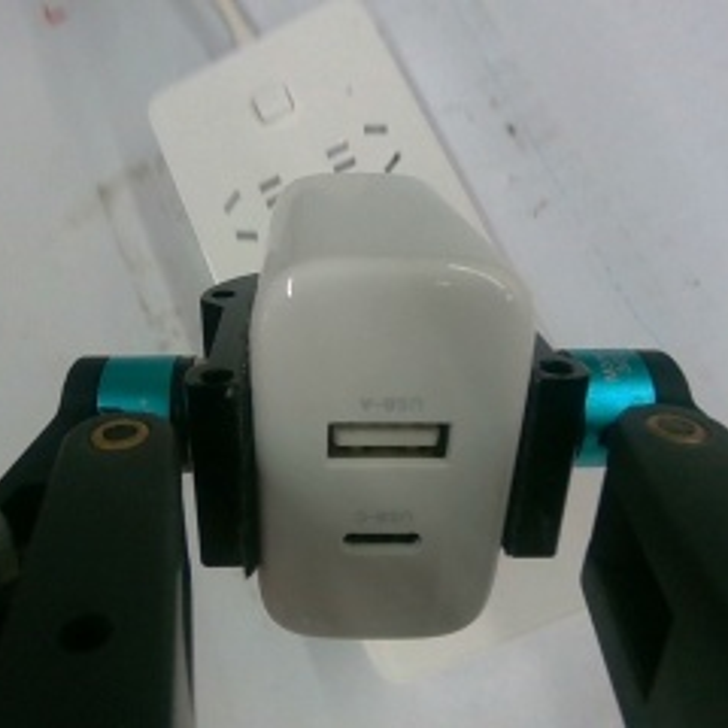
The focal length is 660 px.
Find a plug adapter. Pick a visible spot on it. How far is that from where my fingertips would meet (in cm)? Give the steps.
Where the fingertips would meet: at (357, 401), depth ≈ 11.2 cm
Plug adapter: at (392, 313), depth ≈ 7.6 cm
Forward = object depth − fingertip depth = 7.6 − 11.2 = -3.6 cm
Right of the fingertips ≈ 0.1 cm
Down from the fingertips ≈ -1.2 cm
Straight-line distance = √(forward² + right² + down²) = √((-3.6)² + 0.1² + (-1.2)²) = 3.8 cm
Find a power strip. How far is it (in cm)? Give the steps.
Position in the image: (298, 110)
Opposite edges: (194, 225), (419, 113)
Span in pixels = √((419 − 194)² + (225 − 113)²) = 251 px
True span ≈ 8.4 cm
Distance = focal length × true span / span in pixels = 660 × 8.4 / 251 = 22.1 cm
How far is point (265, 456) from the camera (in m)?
0.085
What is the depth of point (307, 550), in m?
0.090
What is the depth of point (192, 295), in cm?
25.3
